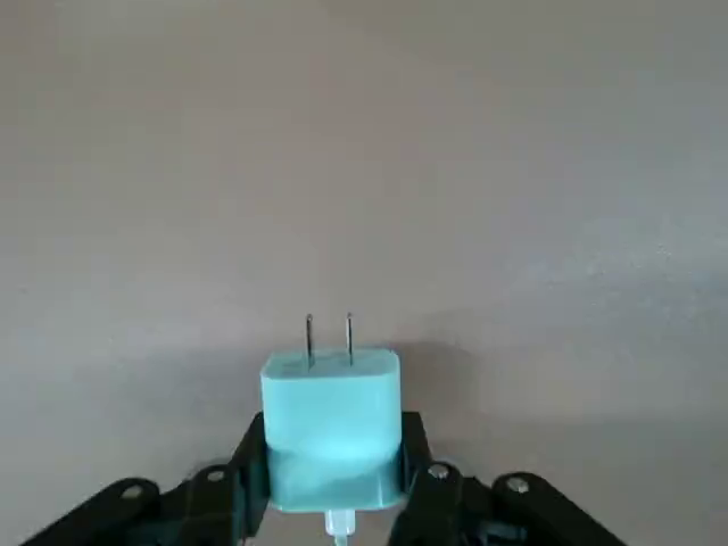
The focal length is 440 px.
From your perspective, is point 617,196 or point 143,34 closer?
point 617,196

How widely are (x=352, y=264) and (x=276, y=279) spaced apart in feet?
0.111

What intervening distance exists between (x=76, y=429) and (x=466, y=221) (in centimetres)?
19.9

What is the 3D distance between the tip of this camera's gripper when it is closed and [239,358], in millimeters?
61

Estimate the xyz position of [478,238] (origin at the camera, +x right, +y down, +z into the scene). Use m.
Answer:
(0.046, -0.015, 0.180)

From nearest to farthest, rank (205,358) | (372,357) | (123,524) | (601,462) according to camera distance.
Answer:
1. (123,524)
2. (372,357)
3. (601,462)
4. (205,358)

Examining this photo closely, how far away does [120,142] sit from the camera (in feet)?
0.708

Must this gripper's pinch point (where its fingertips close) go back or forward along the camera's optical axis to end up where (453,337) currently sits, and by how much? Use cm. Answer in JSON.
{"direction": "forward", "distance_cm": 2.1}

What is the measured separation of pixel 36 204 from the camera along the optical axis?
0.721 feet

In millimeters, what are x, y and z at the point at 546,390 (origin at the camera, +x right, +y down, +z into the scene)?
(69, 44, 168)

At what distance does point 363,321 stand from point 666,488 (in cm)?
12.6

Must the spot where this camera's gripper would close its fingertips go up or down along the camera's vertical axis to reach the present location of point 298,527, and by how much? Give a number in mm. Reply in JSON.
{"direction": "down", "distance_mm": 48}

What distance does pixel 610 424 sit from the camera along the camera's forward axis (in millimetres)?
163

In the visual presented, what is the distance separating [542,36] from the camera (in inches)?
7.32

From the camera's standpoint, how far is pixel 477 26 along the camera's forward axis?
0.192 meters

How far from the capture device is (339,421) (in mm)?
127

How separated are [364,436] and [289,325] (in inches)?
2.92

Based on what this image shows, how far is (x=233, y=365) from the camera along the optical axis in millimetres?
191

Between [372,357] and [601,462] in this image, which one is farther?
[601,462]

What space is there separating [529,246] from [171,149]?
170 mm

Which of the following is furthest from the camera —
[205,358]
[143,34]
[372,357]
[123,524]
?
[143,34]

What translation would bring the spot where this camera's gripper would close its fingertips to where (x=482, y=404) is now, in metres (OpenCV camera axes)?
(0.054, -0.004, 0.016)

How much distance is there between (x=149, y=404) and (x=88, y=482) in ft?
0.148

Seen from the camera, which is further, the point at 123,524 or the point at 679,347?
the point at 679,347

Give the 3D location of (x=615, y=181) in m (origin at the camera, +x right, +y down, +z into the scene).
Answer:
(0.099, -0.037, 0.173)

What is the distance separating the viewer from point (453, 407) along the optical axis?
173mm

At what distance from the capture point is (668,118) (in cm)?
17.3
